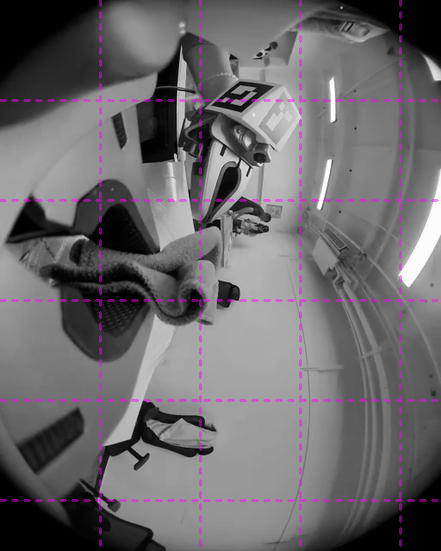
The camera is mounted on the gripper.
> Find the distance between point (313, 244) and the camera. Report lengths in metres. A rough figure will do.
3.5
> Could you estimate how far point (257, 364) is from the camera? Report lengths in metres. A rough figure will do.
1.4
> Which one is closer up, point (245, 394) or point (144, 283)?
point (144, 283)
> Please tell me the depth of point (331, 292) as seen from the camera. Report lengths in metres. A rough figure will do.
2.2
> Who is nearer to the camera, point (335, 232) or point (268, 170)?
point (335, 232)
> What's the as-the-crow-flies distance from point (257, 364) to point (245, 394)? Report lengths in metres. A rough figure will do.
0.4
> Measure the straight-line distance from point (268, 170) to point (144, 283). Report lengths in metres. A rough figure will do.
4.9
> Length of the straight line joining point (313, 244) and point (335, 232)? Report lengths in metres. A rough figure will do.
1.3
